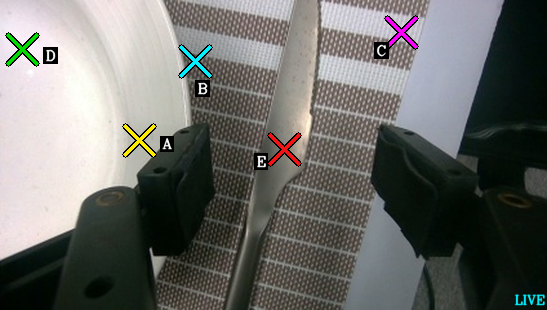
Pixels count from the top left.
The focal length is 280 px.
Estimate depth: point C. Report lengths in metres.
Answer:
0.123
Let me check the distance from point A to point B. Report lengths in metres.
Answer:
0.047
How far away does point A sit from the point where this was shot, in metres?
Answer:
0.113
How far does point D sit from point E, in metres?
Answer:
0.133
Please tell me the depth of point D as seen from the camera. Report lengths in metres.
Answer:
0.132
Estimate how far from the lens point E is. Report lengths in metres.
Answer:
0.132
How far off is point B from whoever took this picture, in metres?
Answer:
0.133
